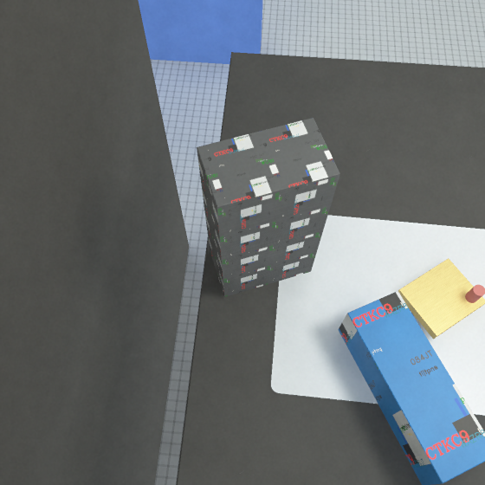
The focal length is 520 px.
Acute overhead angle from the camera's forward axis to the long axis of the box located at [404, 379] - 24 deg
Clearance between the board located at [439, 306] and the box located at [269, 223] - 0.127m
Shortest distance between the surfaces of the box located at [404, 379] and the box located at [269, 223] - 0.095m
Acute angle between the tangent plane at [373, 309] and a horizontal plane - 0 deg
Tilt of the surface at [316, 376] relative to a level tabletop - 0 deg
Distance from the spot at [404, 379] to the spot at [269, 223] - 0.252m
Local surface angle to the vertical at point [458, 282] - 90 deg
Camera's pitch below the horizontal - 63 deg
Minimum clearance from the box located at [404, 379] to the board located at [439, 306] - 0.030m
